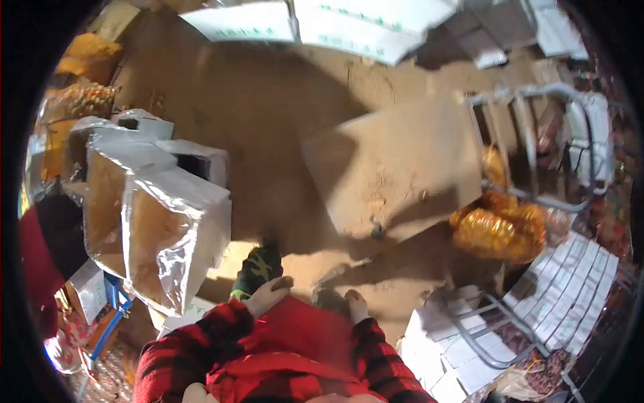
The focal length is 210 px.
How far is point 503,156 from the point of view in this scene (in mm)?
624

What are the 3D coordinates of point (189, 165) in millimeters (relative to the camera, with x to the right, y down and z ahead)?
(-500, -182, 584)

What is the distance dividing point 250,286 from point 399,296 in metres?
1.016

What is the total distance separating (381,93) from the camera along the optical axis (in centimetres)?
88.4

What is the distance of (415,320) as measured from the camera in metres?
1.048

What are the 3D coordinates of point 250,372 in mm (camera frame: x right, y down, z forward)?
(-94, 180, 175)

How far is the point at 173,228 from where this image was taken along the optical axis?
609 mm

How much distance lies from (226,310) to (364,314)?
0.406 m

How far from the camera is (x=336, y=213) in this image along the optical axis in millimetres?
841

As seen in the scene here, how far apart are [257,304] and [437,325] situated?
0.967 m

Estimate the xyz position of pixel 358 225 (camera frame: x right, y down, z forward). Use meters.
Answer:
(0.115, 0.032, 0.858)

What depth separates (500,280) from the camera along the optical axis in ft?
4.668

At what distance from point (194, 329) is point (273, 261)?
1.753 feet

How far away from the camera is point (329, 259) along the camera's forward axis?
1155mm

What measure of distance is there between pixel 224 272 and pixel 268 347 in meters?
0.911

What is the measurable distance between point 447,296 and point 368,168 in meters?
0.971

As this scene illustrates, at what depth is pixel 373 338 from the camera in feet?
1.585

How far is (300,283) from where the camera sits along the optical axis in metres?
1.115
